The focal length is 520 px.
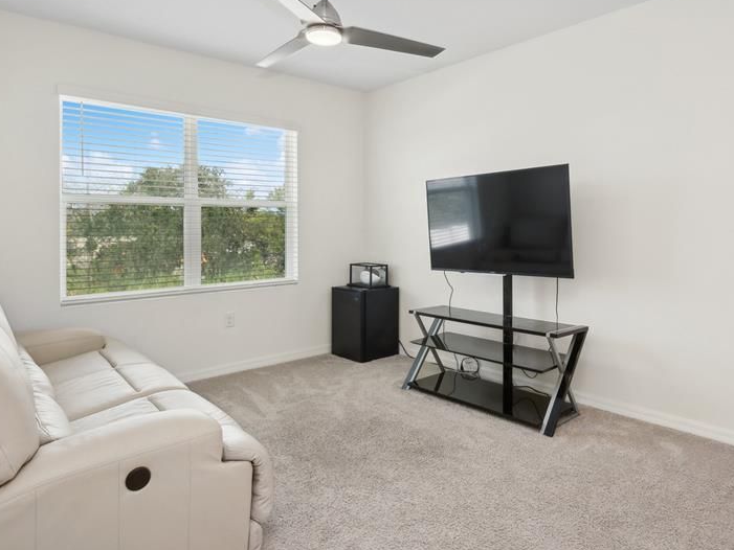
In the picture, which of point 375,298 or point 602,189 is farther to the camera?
point 375,298

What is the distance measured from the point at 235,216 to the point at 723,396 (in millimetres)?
3611

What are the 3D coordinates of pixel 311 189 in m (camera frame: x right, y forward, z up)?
(-0.47, 4.68, 0.77)

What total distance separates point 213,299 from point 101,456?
2631mm

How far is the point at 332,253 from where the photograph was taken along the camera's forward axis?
15.9 ft

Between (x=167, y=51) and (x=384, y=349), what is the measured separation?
2874mm

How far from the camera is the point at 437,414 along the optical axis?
3227 millimetres

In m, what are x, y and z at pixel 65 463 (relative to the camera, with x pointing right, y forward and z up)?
(-0.83, 1.58, -0.53)

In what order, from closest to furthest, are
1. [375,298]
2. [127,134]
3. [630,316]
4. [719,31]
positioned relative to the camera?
1. [719,31]
2. [630,316]
3. [127,134]
4. [375,298]

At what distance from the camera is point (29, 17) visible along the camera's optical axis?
337 centimetres

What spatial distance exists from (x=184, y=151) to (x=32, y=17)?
1149 mm

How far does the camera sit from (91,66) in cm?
358

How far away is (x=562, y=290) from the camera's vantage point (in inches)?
133

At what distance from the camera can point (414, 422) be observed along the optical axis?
10.2ft

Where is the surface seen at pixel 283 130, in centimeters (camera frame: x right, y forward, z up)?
(-70, 451, 125)

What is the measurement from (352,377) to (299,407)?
697mm

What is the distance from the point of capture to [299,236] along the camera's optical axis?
462 centimetres

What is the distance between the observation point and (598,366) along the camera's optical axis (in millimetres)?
3208

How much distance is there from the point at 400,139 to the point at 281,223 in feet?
4.22

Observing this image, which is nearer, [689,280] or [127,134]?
[689,280]

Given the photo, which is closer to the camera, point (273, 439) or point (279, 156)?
point (273, 439)

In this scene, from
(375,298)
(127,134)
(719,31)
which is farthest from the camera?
(375,298)

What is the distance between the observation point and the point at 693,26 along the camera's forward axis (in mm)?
2617
